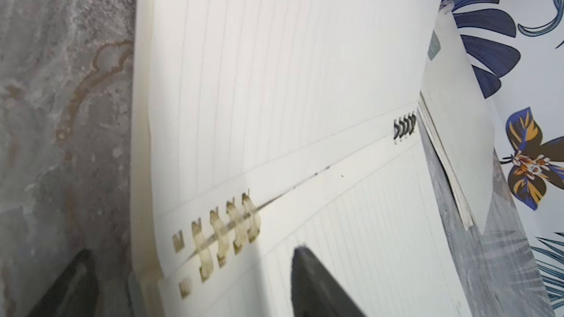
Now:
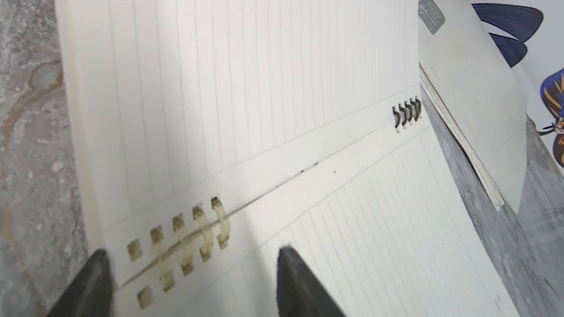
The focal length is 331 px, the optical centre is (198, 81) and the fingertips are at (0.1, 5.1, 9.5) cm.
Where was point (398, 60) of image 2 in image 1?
[406, 76]
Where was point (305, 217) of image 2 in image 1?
[316, 218]
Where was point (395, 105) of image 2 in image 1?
[396, 119]
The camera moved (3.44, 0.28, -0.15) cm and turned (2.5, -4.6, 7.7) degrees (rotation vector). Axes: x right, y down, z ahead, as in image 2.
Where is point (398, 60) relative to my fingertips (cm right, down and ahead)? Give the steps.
In image 1: (406, 76)
Lens distortion: small
Without the rotation = (406, 76) rotated by (-2.5, 4.6, -7.7) degrees = (443, 59)
Disparity in x = 443 − 398 = 45 px
Pixels from centre = 443 − 198 = 245 px
Depth = (focal length × move right − pixels from centre × move ahead) / disparity = (331 × 3.44 − 245 × (-0.15)) / 45 = (1138.64 − (-36.75)) / 45 = 1175.39 / 45 = 26.1 cm
Right of the camera = (x − centre x) × depth / focal length = (398 − 198) × 26.1 / 331 = 15.8 cm
Down from the camera = (y − centre y) × depth / focal length = (60 − 81) × 26.1 / 331 = -1.7 cm
From the fingertips = (right, down, depth) − fingertips = (15.8, -1.7, 26.1) − (0.1, 5.1, 9.5) = (15.7, -6.8, 16.6) cm
Would closing now pinch that exact spot? no
